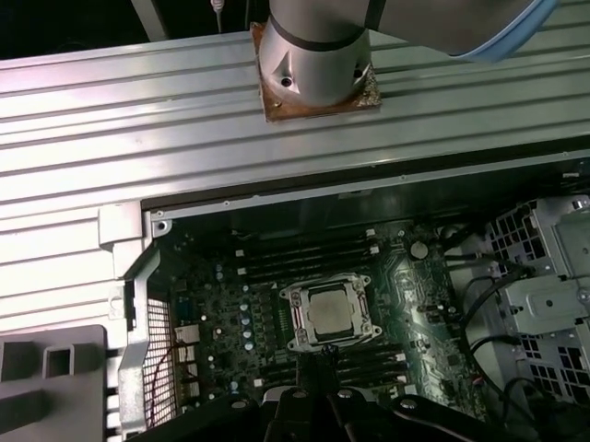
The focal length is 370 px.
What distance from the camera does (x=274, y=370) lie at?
0.381 m

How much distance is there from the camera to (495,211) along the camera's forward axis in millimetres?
419

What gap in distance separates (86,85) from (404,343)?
528mm

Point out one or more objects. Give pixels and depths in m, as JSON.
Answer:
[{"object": "cpu", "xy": [329, 310], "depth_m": 0.395}, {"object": "motherboard socket", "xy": [297, 333], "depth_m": 0.392}]

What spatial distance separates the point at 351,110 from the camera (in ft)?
1.609

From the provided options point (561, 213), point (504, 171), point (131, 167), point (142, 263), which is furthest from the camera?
point (131, 167)

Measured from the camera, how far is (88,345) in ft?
1.279

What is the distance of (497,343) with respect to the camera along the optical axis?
409 millimetres

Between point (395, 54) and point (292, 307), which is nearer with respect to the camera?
point (292, 307)

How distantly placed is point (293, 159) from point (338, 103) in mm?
99

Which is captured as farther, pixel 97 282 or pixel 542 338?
pixel 97 282

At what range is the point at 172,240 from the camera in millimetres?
312

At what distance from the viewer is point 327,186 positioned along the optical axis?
282 mm

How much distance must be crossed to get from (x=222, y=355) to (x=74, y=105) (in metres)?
0.386

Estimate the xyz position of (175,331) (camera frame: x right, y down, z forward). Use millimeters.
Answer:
(-118, 105, 365)

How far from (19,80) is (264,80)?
1.104ft

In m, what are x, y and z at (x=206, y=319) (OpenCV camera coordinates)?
(-0.095, 0.102, 0.394)

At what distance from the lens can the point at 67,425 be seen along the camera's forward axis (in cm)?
37.7
